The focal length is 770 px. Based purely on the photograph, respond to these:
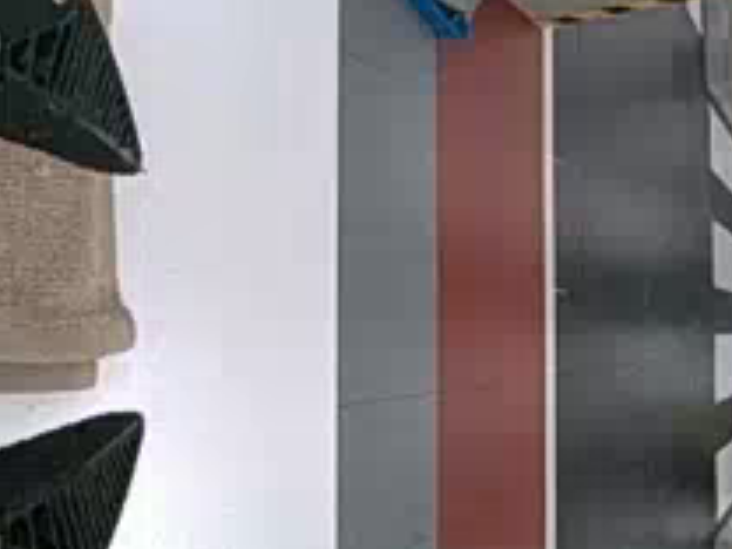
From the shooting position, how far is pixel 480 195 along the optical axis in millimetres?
2410

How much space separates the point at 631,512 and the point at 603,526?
48.2cm

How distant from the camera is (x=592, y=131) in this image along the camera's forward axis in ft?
11.375

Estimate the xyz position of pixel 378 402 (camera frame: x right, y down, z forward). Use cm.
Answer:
(3.3, 31.6, 187.8)

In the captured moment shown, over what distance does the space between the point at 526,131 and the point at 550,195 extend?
0.317 metres

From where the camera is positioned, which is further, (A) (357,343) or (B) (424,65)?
(B) (424,65)

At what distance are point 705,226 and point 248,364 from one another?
19.971 feet

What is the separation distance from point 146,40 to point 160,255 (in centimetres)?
8.4

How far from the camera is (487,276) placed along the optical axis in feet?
8.011

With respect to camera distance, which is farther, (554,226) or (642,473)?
(642,473)

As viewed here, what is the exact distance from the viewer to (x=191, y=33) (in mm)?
326

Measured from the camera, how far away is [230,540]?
0.329 m

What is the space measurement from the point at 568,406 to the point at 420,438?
3.950ft

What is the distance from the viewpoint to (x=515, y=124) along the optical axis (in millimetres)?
2672

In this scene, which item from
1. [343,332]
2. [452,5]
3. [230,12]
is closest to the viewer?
[230,12]

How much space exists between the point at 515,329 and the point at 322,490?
230.0 cm

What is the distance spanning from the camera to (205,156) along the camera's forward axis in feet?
1.078

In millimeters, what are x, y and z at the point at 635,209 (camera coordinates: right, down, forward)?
(1457, -351, 4045)

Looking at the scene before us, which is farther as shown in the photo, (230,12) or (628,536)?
(628,536)

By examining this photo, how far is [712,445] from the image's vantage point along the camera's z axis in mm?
5795

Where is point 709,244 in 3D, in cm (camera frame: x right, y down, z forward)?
(271.1, -23.6, 585.6)

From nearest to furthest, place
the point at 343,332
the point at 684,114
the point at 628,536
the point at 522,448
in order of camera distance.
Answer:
the point at 343,332 < the point at 522,448 < the point at 628,536 < the point at 684,114

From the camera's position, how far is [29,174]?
245mm
